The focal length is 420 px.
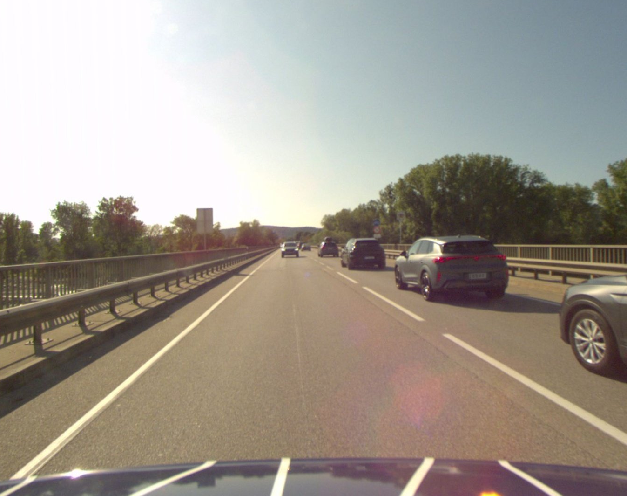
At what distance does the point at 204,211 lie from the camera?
25.0 m

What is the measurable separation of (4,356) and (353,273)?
1713cm

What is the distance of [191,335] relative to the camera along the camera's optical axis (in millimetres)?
7728

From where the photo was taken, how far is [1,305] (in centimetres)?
671

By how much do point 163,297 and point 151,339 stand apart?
472 cm

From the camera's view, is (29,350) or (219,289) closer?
(29,350)

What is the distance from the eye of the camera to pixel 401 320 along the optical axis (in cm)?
879

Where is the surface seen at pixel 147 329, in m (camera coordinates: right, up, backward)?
(-3.41, -1.65, -8.44)

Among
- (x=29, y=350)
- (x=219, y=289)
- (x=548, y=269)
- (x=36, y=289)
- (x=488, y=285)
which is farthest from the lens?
(x=219, y=289)

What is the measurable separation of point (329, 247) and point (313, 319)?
111 ft

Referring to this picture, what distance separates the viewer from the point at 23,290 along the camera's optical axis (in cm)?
729

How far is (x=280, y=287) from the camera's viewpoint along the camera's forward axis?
15.6m

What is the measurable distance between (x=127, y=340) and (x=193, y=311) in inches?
118

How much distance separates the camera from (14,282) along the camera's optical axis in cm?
703

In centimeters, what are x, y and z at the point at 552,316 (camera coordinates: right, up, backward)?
(482, -140, -896)

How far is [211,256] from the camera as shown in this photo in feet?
85.3

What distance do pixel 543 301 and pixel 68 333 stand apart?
10.7 m

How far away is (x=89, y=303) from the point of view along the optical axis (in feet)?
22.1

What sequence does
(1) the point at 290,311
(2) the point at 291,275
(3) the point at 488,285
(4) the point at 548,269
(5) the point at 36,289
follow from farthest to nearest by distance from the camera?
(2) the point at 291,275 > (4) the point at 548,269 > (1) the point at 290,311 > (3) the point at 488,285 > (5) the point at 36,289

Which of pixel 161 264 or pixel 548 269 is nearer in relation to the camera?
pixel 548 269

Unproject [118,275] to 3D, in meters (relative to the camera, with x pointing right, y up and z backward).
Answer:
(-5.51, -0.78, -11.58)

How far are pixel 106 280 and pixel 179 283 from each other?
126 inches
